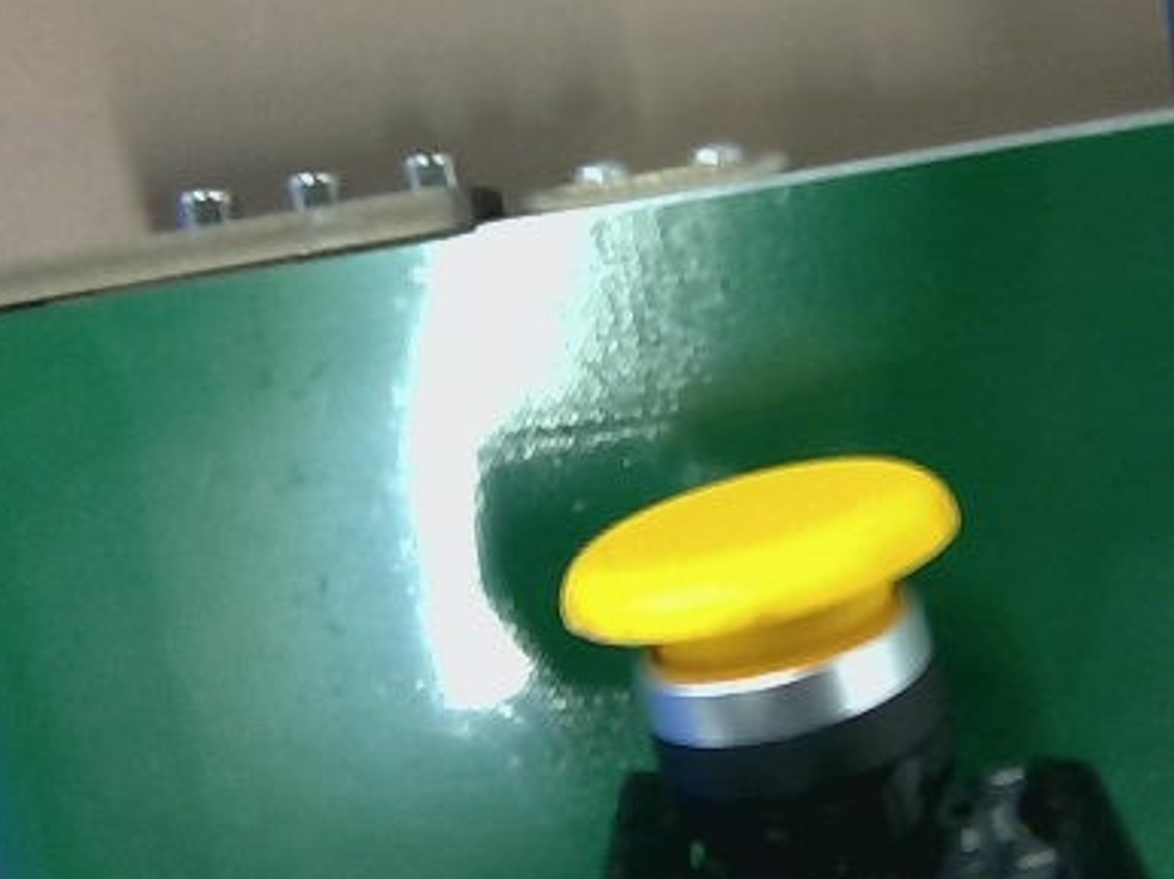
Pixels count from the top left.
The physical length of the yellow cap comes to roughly 1.7 inches.
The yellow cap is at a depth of 5.6 inches.
